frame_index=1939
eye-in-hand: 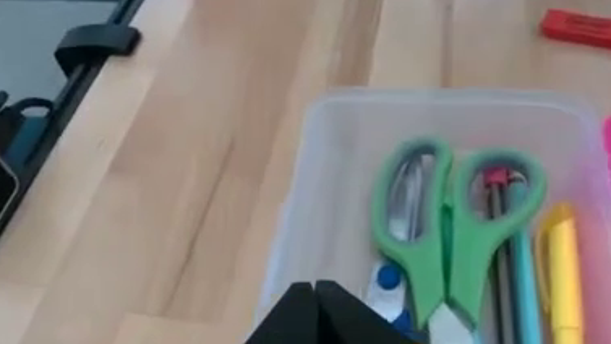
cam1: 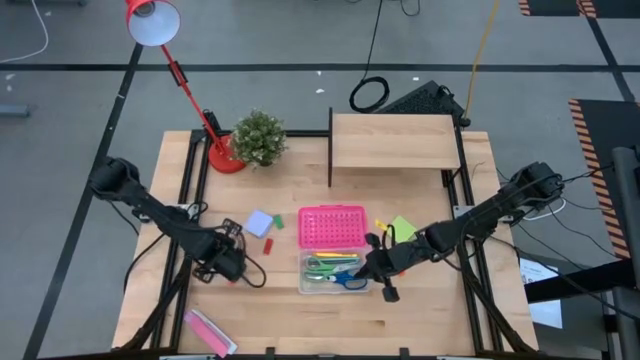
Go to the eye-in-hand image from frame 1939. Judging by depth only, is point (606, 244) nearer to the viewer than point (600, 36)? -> yes
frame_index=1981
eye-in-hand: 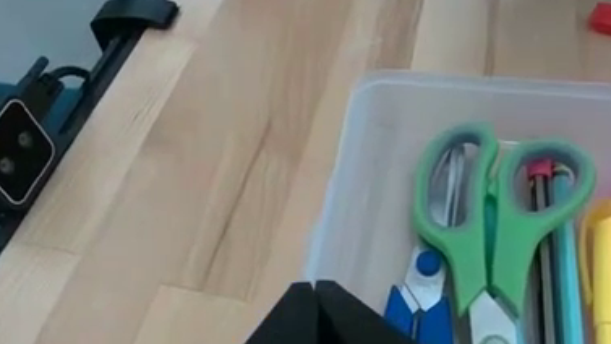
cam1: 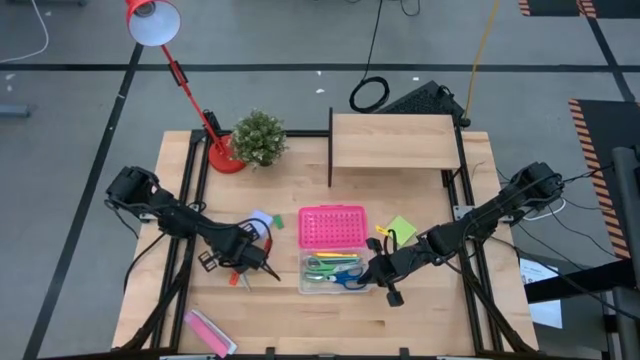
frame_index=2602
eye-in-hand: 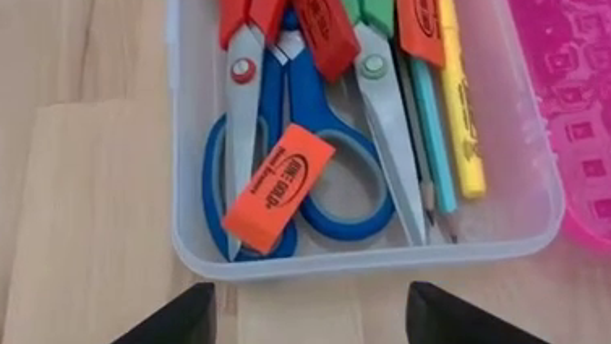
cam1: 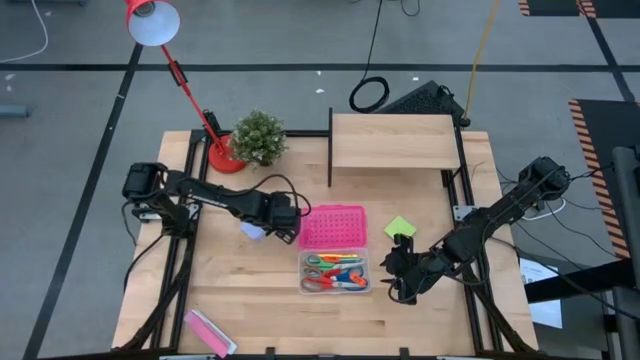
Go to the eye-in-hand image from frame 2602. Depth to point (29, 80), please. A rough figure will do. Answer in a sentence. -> Point (29, 80) is at a depth of 0.24 metres.
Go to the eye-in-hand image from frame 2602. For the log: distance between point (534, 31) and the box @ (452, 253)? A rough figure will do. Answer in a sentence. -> The direct distance between point (534, 31) and the box @ (452, 253) works out to 0.13 metres.
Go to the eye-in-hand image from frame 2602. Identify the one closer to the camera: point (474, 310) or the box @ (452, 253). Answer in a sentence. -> Comparing point (474, 310) with the box @ (452, 253), the nearer to the camera is point (474, 310).
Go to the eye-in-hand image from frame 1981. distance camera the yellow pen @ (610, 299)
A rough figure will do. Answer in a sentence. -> The yellow pen @ (610, 299) appears at a camera distance of 0.21 metres.
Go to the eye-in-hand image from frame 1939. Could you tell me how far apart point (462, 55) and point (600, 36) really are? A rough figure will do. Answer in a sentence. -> Between point (462, 55) and point (600, 36), the distance is 0.08 metres.
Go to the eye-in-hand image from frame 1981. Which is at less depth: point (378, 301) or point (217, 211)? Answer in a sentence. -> Between point (378, 301) and point (217, 211), the one more in the foreground is point (378, 301).
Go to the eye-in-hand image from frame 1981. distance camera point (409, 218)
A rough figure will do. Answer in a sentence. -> The estimated depth of point (409, 218) from the camera is 0.26 metres.
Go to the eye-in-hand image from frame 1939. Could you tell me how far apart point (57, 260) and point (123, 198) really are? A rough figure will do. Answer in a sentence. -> The 3D distance between point (57, 260) and point (123, 198) comes to 0.05 metres.
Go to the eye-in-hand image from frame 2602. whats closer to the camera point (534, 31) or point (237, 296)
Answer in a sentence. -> Between point (237, 296) and point (534, 31), the nearer to the camera turns out to be point (237, 296).
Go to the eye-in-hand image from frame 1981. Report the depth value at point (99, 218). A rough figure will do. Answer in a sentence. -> The z-distance from the camera to point (99, 218) is 0.27 metres.
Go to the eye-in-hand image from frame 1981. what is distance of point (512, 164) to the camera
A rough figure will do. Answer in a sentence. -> From where the picture was taken, point (512, 164) is about 0.25 metres away.
